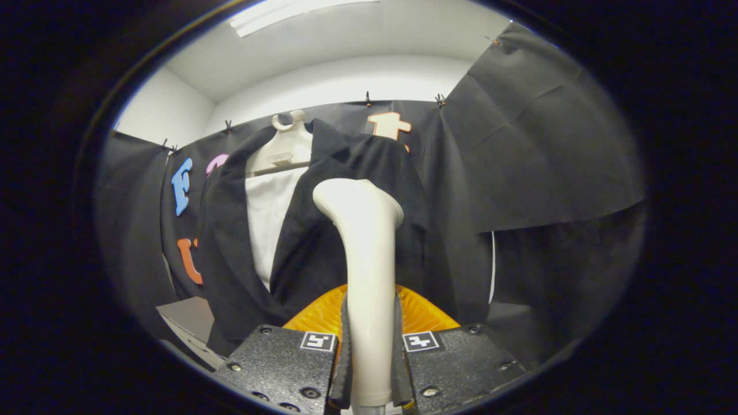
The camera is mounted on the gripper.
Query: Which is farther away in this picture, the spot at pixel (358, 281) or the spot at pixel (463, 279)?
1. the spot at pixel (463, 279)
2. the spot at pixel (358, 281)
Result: 1
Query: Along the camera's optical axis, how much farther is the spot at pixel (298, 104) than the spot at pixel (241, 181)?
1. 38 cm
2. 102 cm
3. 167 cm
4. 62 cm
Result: 4
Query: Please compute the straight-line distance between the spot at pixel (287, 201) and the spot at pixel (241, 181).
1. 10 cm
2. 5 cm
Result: 1
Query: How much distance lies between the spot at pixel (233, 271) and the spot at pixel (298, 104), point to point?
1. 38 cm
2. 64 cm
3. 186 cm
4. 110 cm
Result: 4
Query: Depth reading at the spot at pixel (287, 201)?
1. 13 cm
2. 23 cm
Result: 2
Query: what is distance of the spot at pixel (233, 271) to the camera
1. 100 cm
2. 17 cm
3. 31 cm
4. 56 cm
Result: 2
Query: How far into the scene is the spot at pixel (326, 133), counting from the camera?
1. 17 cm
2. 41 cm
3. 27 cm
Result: 3
